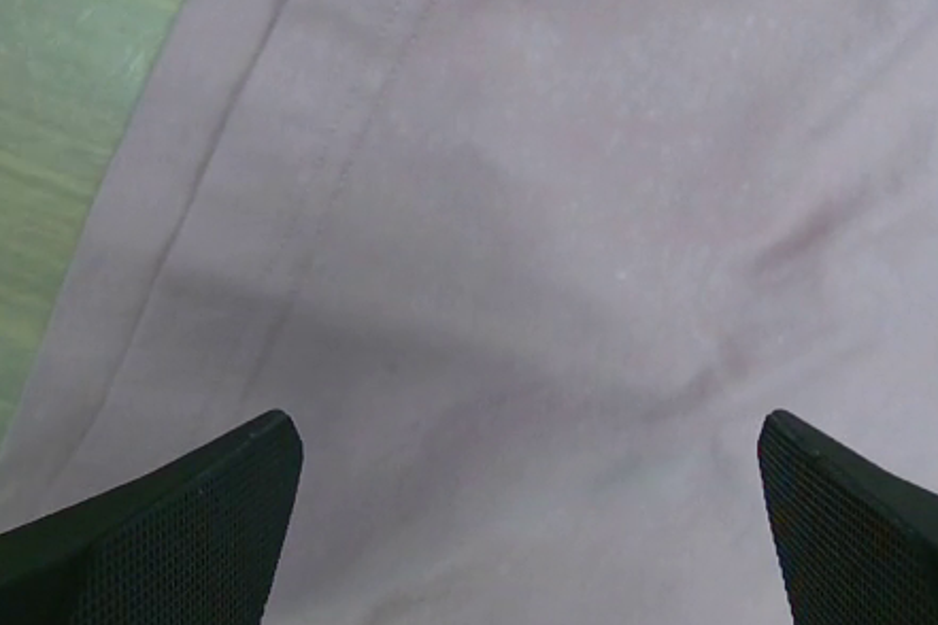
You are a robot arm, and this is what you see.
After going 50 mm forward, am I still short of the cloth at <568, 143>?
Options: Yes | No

Yes

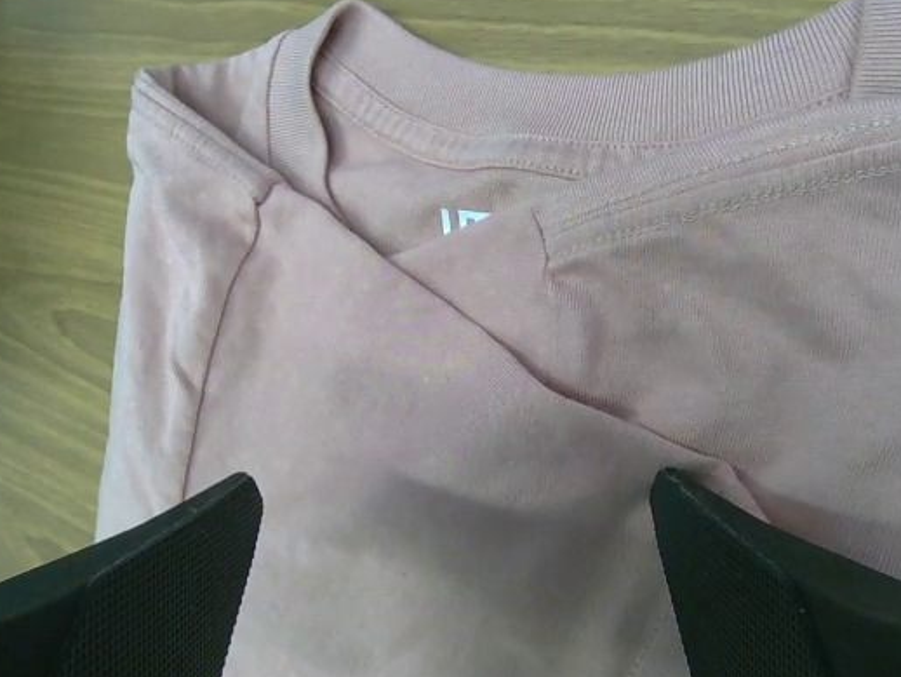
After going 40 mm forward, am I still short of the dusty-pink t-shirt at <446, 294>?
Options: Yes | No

Yes

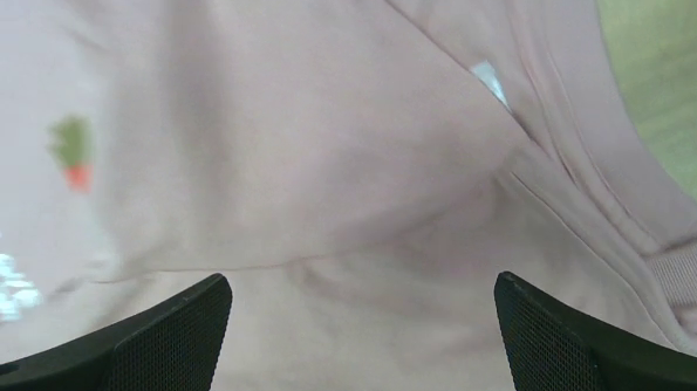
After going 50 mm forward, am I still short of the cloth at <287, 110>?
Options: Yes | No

Yes

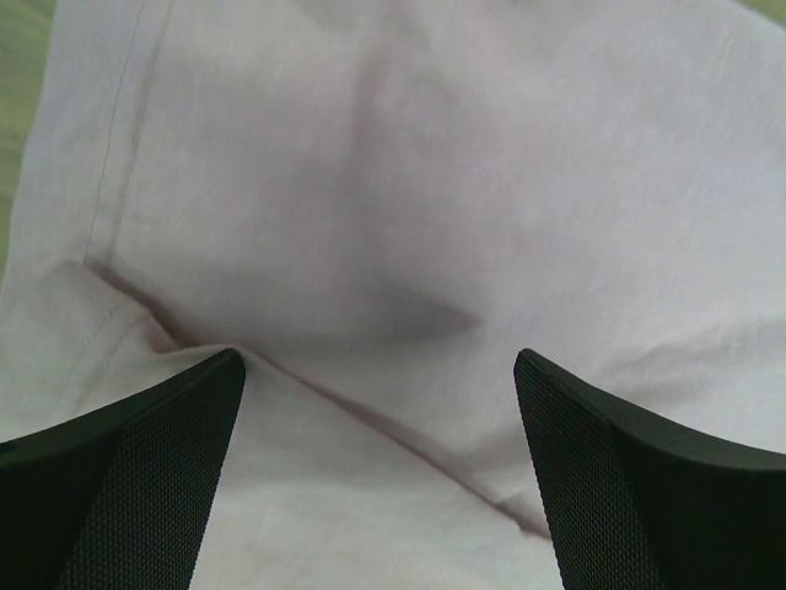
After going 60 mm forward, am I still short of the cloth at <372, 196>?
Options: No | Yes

No

